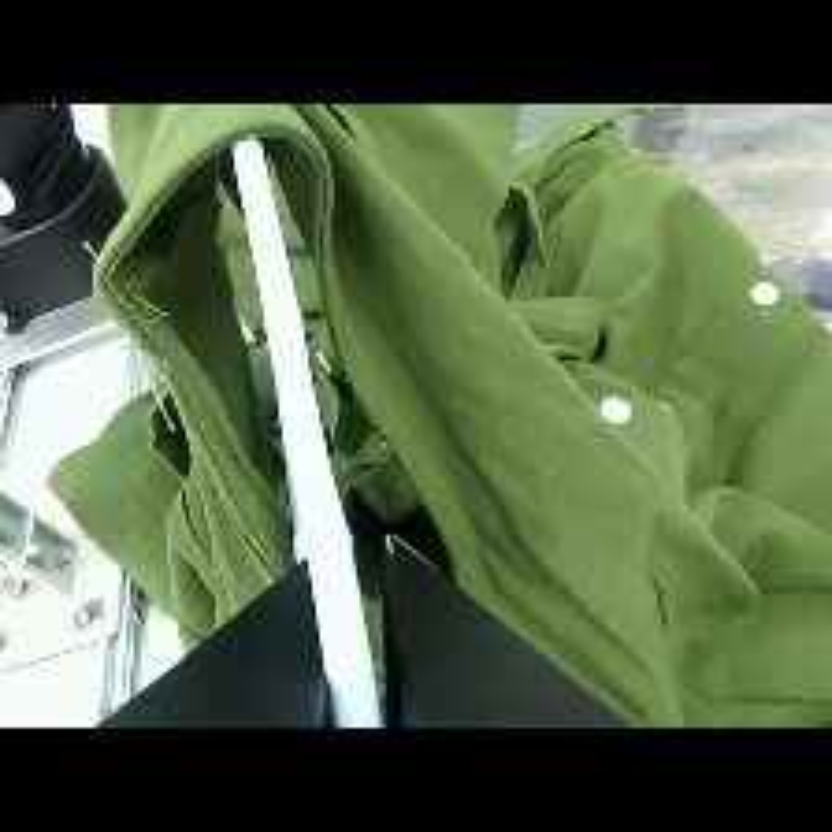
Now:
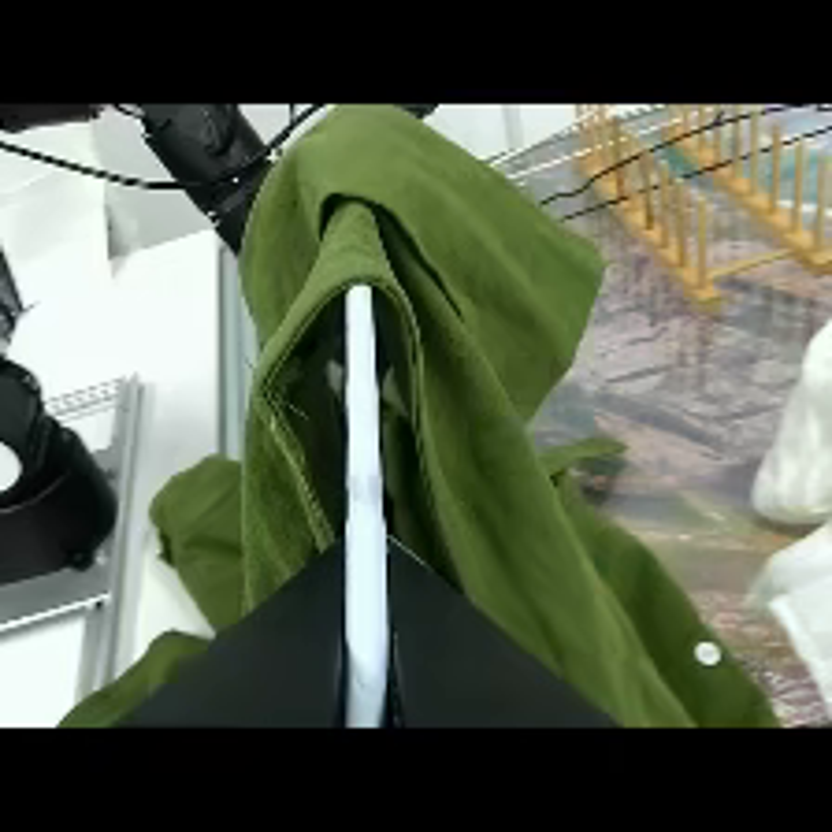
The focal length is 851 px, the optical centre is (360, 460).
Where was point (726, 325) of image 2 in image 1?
out of view
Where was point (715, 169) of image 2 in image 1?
out of view
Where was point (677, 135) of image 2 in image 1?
out of view
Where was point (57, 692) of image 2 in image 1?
[103, 408]
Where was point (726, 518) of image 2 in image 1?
out of view
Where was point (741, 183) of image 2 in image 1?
out of view
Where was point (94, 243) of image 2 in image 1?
out of view
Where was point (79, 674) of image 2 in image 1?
[122, 389]
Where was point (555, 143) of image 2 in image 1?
out of view
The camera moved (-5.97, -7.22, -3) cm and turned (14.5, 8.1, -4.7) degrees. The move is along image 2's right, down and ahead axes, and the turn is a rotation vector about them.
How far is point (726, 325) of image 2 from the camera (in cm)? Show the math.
Match in image 1: out of view, so can't triangulate
Estimated depth ≈ 73.3 cm
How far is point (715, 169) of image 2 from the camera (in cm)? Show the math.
Match in image 1: out of view, so can't triangulate
Estimated depth ≈ 90.2 cm
